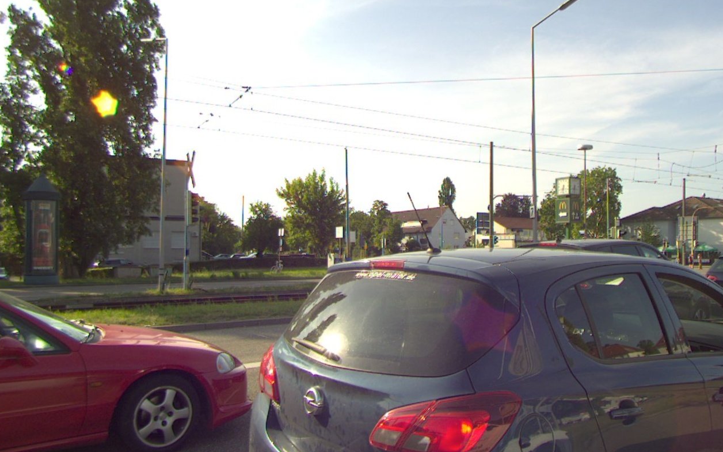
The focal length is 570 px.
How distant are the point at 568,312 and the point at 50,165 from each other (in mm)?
37446

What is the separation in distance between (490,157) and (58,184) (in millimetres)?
29758

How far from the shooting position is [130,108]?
35.8m

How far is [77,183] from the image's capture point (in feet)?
111

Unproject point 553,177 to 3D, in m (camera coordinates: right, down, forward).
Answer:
(11.00, -2.67, 32.34)

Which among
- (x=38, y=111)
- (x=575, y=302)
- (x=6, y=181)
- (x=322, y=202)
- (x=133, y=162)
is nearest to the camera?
(x=575, y=302)

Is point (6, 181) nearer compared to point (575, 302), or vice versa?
point (575, 302)

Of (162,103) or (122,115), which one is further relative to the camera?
(122,115)

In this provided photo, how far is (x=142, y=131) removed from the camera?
38.8 m

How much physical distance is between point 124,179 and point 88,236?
4.60 metres

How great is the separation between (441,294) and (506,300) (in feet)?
0.78

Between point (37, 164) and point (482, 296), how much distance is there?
37.1 metres

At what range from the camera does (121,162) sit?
3858cm

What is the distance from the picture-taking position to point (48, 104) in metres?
35.8

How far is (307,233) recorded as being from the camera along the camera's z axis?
63.6m

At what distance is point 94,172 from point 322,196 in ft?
93.6

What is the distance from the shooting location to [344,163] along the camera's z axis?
54.4m

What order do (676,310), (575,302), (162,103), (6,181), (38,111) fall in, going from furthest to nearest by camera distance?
(38,111), (6,181), (162,103), (676,310), (575,302)

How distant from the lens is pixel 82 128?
33.0 metres

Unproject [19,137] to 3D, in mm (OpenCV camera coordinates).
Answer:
(-21199, -5254, 35528)

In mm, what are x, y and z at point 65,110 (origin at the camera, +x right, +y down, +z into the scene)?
(-17587, -6564, 34091)

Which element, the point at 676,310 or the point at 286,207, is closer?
the point at 676,310

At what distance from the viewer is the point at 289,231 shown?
61.2 meters
